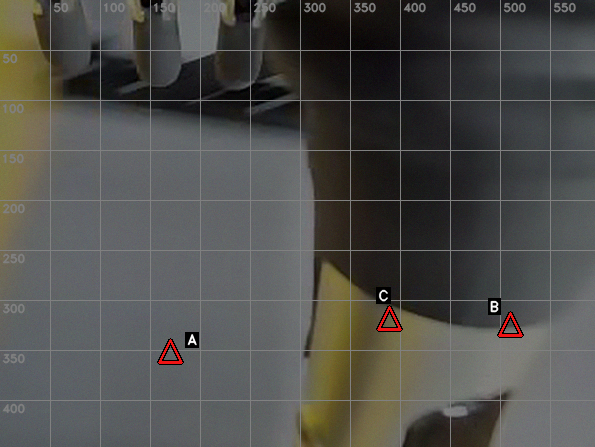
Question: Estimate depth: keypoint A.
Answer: 58.0cm

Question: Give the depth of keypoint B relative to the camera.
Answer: 8.5cm

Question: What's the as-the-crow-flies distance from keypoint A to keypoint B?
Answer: 53.6cm

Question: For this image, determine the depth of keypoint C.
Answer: 8.5cm

